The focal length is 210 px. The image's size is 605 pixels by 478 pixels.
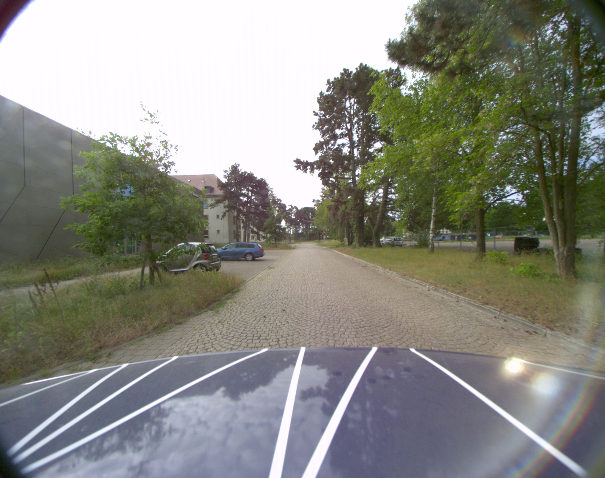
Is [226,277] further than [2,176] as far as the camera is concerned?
No

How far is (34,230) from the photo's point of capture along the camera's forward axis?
13.6 meters

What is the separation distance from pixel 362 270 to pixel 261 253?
8628 mm

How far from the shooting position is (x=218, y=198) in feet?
145

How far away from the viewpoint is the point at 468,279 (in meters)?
6.37

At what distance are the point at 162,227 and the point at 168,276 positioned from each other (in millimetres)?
1825

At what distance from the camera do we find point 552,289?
17.6 feet

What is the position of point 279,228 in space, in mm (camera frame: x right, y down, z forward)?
(-4386, -2299, 38831)

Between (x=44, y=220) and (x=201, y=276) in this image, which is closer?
(x=201, y=276)

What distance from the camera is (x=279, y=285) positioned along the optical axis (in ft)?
26.7

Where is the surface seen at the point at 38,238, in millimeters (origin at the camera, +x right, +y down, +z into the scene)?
(-17239, -202, 13823)

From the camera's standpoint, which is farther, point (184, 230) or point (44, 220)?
point (44, 220)

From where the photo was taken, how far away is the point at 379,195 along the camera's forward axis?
93.8ft

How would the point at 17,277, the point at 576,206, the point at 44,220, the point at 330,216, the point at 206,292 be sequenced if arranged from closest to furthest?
the point at 206,292, the point at 576,206, the point at 17,277, the point at 44,220, the point at 330,216

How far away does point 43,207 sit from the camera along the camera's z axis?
14075 mm

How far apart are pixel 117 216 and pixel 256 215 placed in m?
41.1

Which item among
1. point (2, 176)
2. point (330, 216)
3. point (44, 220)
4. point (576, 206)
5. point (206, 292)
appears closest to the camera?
point (206, 292)

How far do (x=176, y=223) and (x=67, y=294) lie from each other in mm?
3651

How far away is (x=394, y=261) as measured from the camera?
465 inches

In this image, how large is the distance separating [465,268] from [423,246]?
14.9m

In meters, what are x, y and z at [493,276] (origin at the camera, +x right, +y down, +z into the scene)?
(6.40, 1.18, 7.15)

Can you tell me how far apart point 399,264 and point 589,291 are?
6.18m

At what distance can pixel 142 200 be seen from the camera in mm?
6638
